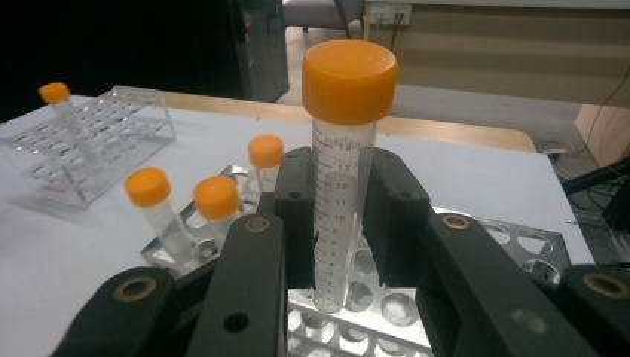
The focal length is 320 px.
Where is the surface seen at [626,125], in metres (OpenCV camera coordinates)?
(1.247, -0.215, 1.280)

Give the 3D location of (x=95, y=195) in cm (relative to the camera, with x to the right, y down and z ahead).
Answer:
(-24.1, 1.8, 35.4)

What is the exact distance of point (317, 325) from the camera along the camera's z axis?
0.591 feet

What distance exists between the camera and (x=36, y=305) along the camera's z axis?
0.252m

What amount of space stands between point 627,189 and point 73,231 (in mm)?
1637

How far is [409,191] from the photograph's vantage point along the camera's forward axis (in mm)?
79

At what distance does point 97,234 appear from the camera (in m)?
0.313

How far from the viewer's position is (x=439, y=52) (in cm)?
139.2

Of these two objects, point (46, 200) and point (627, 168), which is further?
point (627, 168)

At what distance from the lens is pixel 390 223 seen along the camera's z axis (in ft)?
0.260

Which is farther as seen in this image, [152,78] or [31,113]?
[152,78]

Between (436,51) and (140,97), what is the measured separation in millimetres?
1318

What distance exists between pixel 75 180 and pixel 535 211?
464 millimetres

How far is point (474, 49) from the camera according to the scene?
133.2 cm

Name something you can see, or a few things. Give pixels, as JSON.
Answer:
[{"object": "clear graduated tube", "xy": [342, 179]}, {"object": "metal rack", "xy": [513, 238]}]

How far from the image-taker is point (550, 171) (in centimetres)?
36.7

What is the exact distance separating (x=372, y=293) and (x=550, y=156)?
5.991ft

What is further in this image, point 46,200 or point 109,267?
point 46,200
